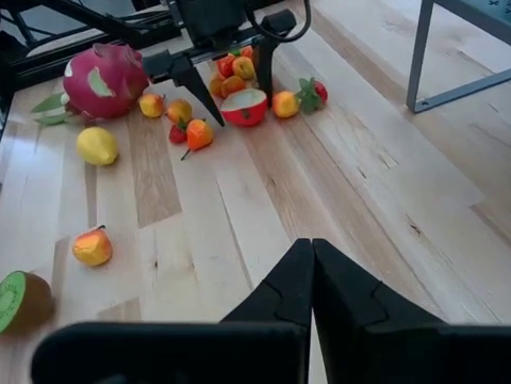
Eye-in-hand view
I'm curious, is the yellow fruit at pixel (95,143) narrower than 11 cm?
Yep
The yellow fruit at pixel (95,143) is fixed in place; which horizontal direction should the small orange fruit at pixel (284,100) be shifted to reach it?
Left
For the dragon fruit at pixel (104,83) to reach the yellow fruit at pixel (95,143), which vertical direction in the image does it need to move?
Down
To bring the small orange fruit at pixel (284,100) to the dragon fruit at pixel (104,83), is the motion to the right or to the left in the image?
Left
